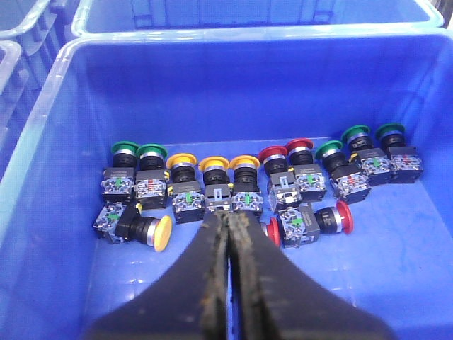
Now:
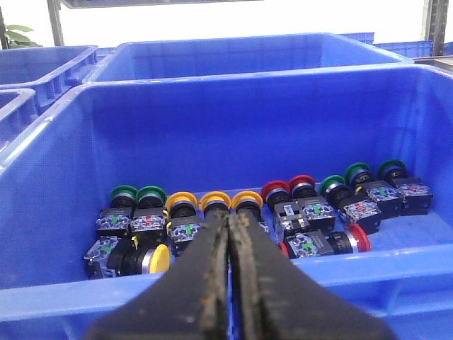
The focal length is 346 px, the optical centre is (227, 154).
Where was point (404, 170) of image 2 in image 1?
[403, 135]
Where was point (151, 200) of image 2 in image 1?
[152, 160]
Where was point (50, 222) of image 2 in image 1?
[61, 215]
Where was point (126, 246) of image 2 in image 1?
[131, 214]
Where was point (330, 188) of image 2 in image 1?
[326, 153]
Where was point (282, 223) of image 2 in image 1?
[276, 195]
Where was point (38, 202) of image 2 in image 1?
[48, 206]
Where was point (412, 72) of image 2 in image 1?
[436, 40]
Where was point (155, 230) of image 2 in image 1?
[157, 196]
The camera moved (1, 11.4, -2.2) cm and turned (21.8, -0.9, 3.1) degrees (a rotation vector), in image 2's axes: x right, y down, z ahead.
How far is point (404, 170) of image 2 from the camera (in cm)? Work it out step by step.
In image 1: (403, 135)
Lens distortion: small
Without the rotation = (403, 135) rotated by (-21.8, 0.9, -3.1) degrees = (421, 261)
Parallax in y = 261 - 170 = 91 px
Pixels from centre = 261 - 154 = 107 px
Depth = (focal length * move down - pixels from centre * move ahead) / parallax = (346 * 11.4 - 107 * (-2.2)) / 91 = (3944.4 - (-235.4)) / 91 = 4179.8 / 91 = 45.9 cm
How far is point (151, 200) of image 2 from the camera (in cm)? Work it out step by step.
In image 1: (152, 160)
Lens distortion: small
Without the rotation = (152, 160) rotated by (-21.8, 0.9, -3.1) degrees = (156, 304)
Parallax in y = 304 - 200 = 104 px
Pixels from centre = 304 - 154 = 150 px
Depth = (focal length * move down - pixels from centre * move ahead) / parallax = (346 * 11.4 - 150 * (-2.2)) / 104 = (3944.4 - (-330)) / 104 = 4274.4 / 104 = 41.1 cm
